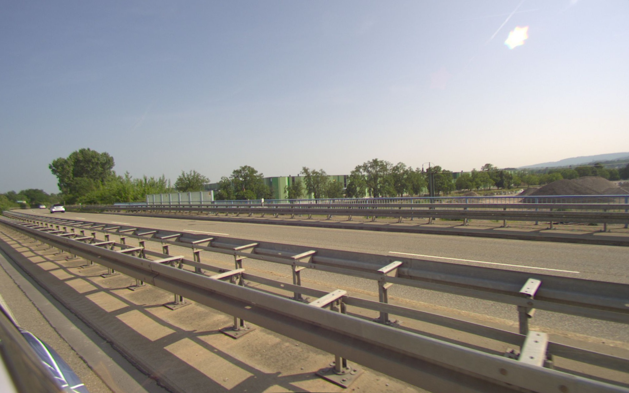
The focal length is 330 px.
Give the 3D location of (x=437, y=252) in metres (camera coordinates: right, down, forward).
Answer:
(3.36, 1.47, 8.57)

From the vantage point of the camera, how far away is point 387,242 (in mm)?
10539

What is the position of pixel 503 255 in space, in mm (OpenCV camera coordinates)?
(4816, 1458, 8117)

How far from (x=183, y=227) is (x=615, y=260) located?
1827cm

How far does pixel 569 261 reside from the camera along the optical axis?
23.5 feet

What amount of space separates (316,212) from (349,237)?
193 inches

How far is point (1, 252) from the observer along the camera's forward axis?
389 inches

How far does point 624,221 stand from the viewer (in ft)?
30.3

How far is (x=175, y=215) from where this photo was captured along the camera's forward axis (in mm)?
27934

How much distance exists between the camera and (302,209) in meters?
17.6

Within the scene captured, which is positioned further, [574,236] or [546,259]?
[574,236]

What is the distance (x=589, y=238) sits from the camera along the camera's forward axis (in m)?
9.30

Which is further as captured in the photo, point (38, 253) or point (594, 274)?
point (38, 253)

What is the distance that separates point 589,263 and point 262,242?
8.93m

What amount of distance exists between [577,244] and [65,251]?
14.2 meters

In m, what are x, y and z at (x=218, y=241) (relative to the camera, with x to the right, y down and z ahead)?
(-3.43, 1.66, 12.23)

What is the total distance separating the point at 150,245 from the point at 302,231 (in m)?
6.22

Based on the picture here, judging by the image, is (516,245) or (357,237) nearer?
(516,245)

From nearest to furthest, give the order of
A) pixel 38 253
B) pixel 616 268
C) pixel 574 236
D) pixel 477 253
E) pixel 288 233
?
pixel 616 268
pixel 477 253
pixel 38 253
pixel 574 236
pixel 288 233

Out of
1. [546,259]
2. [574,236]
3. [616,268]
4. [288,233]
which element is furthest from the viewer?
[288,233]

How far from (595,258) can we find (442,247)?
11.0 ft

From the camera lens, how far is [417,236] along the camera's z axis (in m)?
11.7

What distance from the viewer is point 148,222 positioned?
2465 centimetres
